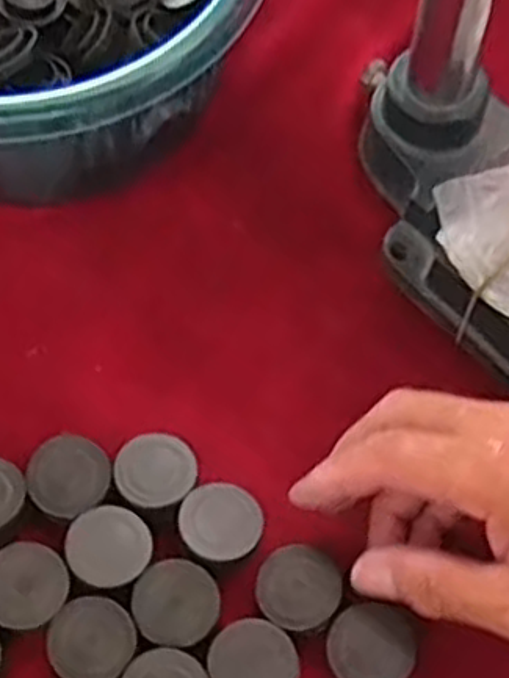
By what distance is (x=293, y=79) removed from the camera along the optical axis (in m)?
0.481

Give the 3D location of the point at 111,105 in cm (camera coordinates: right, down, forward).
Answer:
(-5.5, -8.9, 38.8)

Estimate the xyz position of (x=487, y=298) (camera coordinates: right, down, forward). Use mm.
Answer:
(95, -16, 396)

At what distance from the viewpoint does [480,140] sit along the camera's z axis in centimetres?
44.4

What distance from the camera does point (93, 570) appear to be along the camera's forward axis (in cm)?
35.4

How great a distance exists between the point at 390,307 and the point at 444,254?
0.037m

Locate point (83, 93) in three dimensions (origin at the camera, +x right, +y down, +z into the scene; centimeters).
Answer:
(-6.4, -9.1, 37.8)

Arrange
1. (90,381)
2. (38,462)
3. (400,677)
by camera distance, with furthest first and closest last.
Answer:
(90,381)
(38,462)
(400,677)

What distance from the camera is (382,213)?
451mm

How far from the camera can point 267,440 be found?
15.85 inches

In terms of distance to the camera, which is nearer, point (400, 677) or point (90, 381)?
point (400, 677)

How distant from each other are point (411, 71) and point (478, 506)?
0.204 m

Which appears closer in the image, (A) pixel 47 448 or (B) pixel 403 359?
(A) pixel 47 448

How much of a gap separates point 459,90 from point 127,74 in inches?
5.53

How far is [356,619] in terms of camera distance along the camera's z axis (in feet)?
1.127

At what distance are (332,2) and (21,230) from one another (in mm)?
200

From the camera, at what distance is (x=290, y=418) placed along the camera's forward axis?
40.8 centimetres

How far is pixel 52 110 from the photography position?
377mm

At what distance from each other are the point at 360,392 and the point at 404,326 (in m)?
0.037

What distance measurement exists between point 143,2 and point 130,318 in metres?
0.150

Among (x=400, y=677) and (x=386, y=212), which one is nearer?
(x=400, y=677)

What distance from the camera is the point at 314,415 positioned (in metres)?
0.409

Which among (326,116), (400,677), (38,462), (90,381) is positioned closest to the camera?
(400,677)
